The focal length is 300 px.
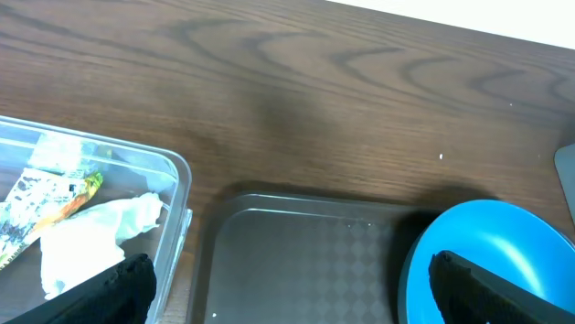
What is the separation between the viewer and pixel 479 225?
0.996ft

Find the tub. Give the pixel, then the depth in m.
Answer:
(178, 173), 0.189 m

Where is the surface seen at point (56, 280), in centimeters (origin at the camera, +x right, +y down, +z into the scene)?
(-17.6, 9.0, 22.5)

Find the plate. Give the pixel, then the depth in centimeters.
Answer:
[508, 236], 30.4 centimeters

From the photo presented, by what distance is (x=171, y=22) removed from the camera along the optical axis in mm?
356

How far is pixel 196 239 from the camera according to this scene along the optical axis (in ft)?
0.881

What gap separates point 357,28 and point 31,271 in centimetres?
44.0

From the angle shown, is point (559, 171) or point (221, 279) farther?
point (559, 171)

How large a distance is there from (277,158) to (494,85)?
338mm

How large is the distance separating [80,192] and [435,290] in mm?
234

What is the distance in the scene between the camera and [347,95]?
362mm

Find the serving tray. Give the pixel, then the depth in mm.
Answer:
[298,245], 281 mm

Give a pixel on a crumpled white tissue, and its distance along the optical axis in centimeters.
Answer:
(96,236), 23.1 centimeters

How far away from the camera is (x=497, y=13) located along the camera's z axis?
42.4cm

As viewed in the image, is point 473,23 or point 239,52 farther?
point 473,23

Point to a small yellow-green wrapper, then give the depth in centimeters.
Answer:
[49, 194], 22.0 centimeters

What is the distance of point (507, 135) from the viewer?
387 mm

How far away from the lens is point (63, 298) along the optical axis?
6.6 centimetres

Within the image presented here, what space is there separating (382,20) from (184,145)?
0.328m

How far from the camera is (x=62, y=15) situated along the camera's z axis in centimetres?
33.3

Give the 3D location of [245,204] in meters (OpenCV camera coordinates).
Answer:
(-0.040, 0.040, 0.283)

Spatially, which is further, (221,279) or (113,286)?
(221,279)
